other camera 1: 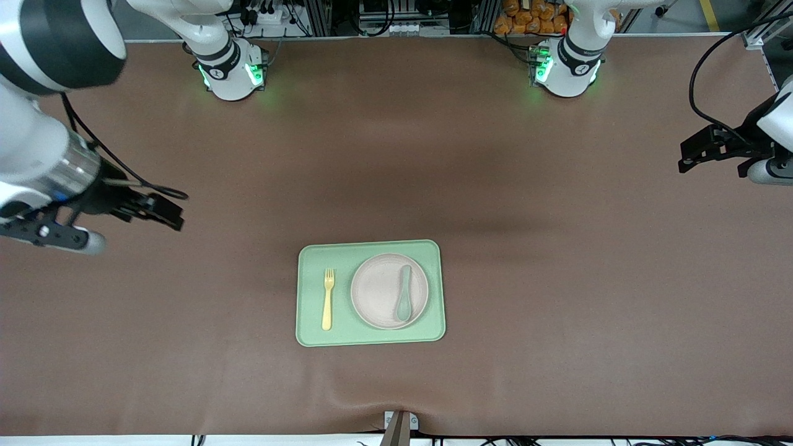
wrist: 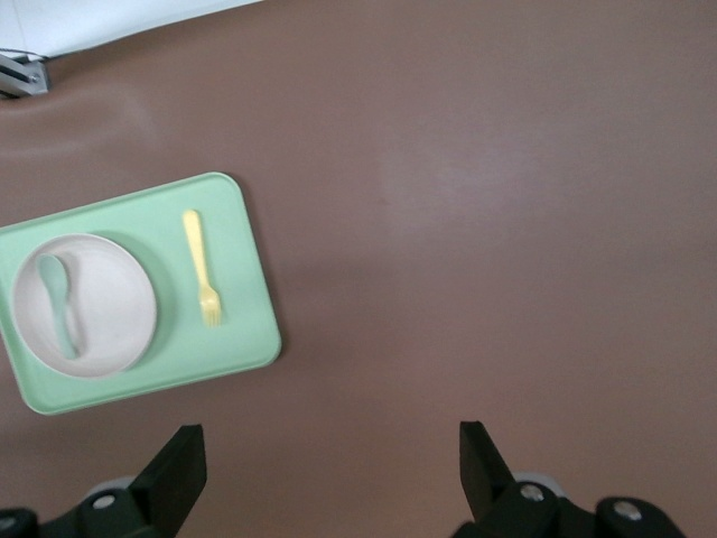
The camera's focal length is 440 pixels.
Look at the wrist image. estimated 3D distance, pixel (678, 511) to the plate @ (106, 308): 825 mm.
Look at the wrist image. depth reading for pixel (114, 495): 106 mm.
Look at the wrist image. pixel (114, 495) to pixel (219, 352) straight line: 506 mm.
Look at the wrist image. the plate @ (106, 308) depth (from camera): 592 mm.
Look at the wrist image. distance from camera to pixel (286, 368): 591 mm.
